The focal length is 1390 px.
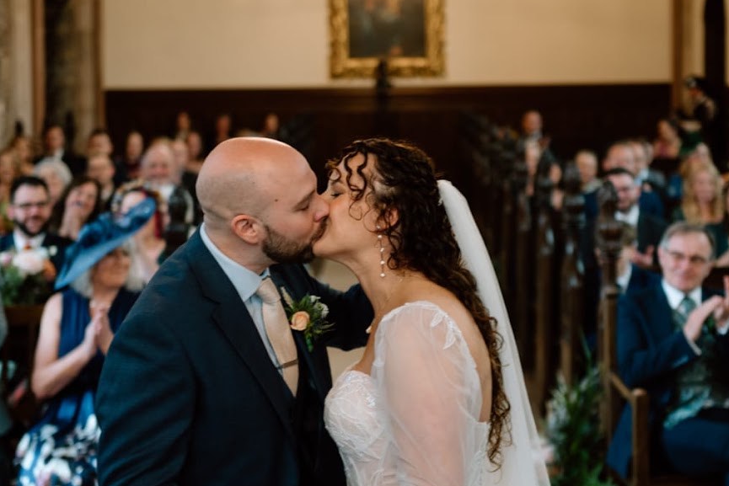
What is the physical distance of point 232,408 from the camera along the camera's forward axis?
2518 mm

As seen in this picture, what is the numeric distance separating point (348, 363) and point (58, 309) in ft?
13.7

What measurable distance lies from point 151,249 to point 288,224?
3683 mm

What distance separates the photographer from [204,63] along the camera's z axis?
2046cm

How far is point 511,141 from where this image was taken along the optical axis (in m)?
11.0

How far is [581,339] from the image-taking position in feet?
20.0

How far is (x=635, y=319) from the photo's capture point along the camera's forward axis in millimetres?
5007

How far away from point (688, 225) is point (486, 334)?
8.52ft

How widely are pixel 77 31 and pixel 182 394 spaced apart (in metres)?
17.4

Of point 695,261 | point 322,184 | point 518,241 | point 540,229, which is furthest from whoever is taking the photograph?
point 322,184

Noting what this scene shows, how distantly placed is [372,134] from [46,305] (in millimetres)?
15516

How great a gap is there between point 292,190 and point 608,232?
3174 millimetres

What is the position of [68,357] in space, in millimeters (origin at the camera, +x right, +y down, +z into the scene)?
(-975, 378, 4584)

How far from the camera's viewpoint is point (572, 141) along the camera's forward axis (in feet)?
66.6

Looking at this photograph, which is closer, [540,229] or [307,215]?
[307,215]

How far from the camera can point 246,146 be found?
253 cm

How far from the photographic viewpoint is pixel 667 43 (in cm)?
2016

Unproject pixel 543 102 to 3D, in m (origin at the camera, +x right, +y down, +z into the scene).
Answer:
(2.60, -2.05, 20.30)

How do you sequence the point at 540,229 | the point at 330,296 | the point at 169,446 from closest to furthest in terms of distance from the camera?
the point at 169,446, the point at 330,296, the point at 540,229

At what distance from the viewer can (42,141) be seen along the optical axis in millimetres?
14653

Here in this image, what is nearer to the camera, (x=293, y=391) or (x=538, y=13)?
(x=293, y=391)

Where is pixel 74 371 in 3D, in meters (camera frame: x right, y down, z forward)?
(-0.95, 0.42, 4.57)

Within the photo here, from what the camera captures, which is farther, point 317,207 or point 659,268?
point 659,268
